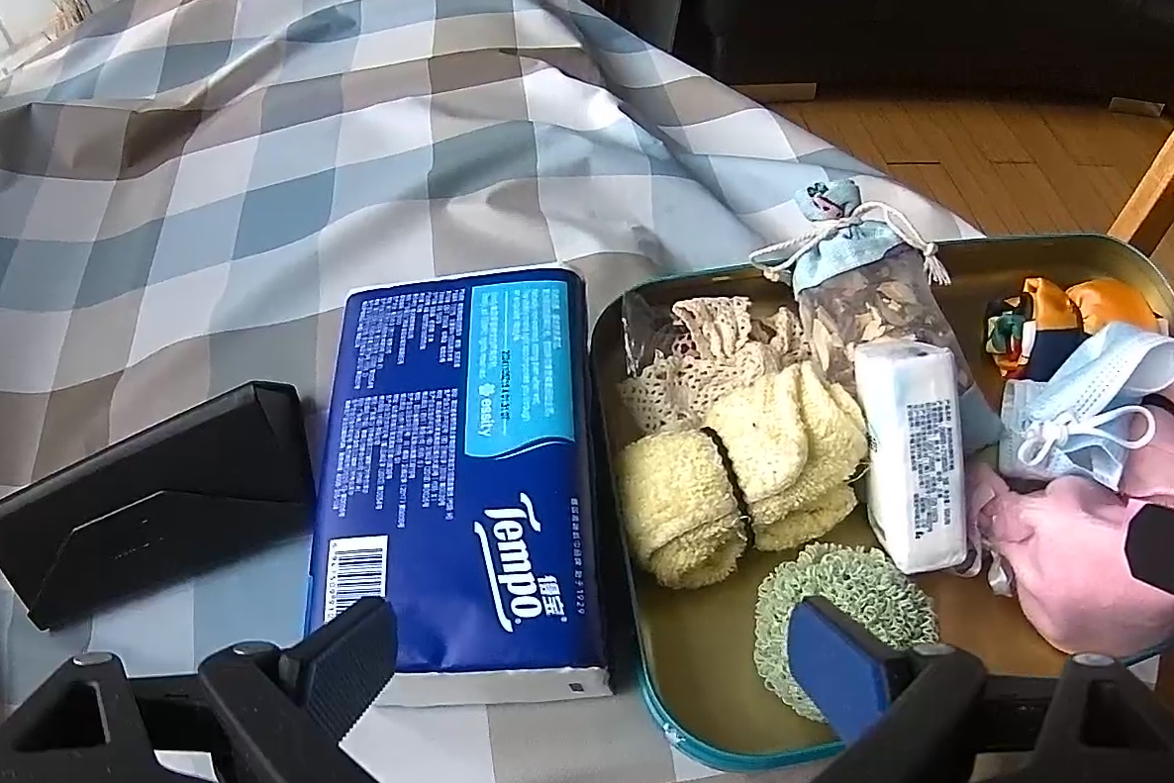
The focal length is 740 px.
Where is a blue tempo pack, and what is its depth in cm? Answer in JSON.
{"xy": [463, 475], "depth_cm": 23.6}
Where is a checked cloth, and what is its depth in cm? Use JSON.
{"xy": [176, 188], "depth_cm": 42.3}
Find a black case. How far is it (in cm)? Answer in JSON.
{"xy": [146, 495], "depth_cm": 26.3}
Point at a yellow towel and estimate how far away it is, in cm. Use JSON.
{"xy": [747, 471], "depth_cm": 24.1}
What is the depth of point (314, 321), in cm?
35.3
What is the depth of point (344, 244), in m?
0.369
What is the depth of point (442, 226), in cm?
37.6
